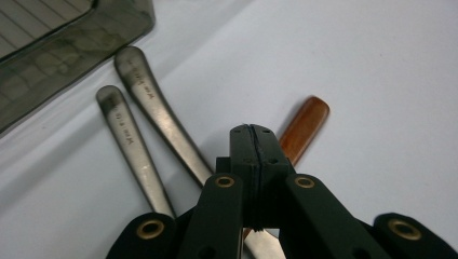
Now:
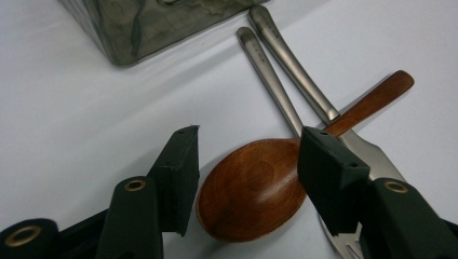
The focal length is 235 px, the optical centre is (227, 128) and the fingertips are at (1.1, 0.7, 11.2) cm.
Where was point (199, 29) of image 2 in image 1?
[37, 104]
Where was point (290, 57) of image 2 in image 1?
[172, 125]
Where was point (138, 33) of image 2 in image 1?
out of view
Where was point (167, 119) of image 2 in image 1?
out of view
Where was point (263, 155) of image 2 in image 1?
out of view
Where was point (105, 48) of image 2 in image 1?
out of view
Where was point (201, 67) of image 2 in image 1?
[42, 168]
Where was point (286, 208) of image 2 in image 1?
out of view
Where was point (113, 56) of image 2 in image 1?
out of view
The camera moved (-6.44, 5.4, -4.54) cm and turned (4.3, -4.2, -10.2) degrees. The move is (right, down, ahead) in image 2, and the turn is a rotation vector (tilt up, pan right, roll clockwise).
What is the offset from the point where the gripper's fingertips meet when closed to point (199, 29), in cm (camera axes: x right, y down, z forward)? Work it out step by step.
Match in image 1: (37, 104)
Lens distortion: small
With the camera's turn undone = (37, 104) rotated by (-4.3, 4.2, 10.2) degrees = (71, 93)
Disparity in x = 71 − 199 = -128 px
Pixels from centre = 71 − 227 = -156 px
Depth = (focal length × move right − pixels from centre × move ahead) / disparity = (235 × (-6.44) − (-156) × (-4.54)) / (-128) = (-1513.4 − 708.24) / (-128) = -2221.64 / (-128) = 17.4 cm
Right of the camera = (x − centre x) × depth / focal length = (199 − 227) × 17.4 / 235 = -2.1 cm
Down from the camera = (y − centre y) × depth / focal length = (29 − 128) × 17.4 / 235 = -7.3 cm
Offset = (right, down, depth) − fingertips = (-2.1, -7.3, 17.4) − (1.1, 0.7, 11.2) = (-3.2, -8.0, 6.2) cm
Would closing now pinch that exact spot? no
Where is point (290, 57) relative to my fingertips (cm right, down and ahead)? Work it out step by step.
Match in image 1: (172, 125)
Lens distortion: small
With the camera's turn undone = (172, 125) rotated by (-4.3, 4.2, 10.2) degrees = (190, 134)
Disparity in x = 190 − 290 = -100 px
Pixels from centre = 190 − 227 = -37 px
Depth = (focal length × move right − pixels from centre × move ahead) / disparity = (235 × (-6.44) − (-37) × (-4.54)) / (-100) = (-1513.4 − 167.98) / (-100) = -1681.38 / (-100) = 16.8 cm
Right of the camera = (x − centre x) × depth / focal length = (290 − 227) × 16.8 / 235 = 4.5 cm
Down from the camera = (y − centre y) × depth / focal length = (57 − 128) × 16.8 / 235 = -5.1 cm
Offset = (right, down, depth) − fingertips = (4.5, -5.1, 16.8) − (1.1, 0.7, 11.2) = (3.4, -5.8, 5.6) cm
Would closing now pinch that exact spot? no
